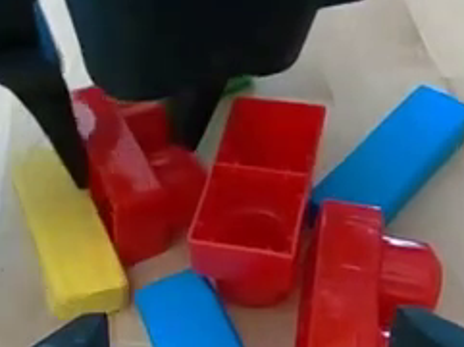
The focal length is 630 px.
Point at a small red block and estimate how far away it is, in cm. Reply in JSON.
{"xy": [131, 187], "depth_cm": 20.7}
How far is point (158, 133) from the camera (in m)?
0.229
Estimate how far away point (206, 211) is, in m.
0.191
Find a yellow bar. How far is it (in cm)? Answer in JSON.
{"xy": [68, 236], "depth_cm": 21.7}
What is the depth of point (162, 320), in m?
0.194
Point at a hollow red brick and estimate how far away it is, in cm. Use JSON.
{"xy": [258, 178], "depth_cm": 19.2}
